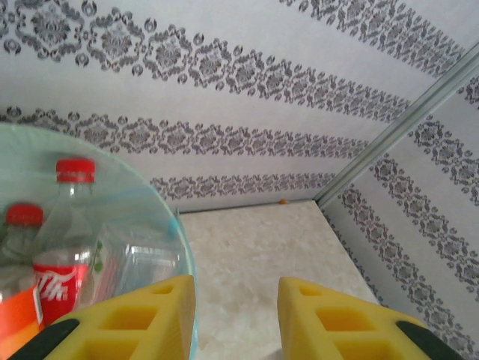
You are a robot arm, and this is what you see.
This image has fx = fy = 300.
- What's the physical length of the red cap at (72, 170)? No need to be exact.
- Approximately 3 cm.
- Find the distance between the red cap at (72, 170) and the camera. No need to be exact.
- Approximately 25 cm.
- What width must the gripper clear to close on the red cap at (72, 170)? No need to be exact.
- Approximately 2 cm.
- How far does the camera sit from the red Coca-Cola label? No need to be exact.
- Approximately 22 cm.
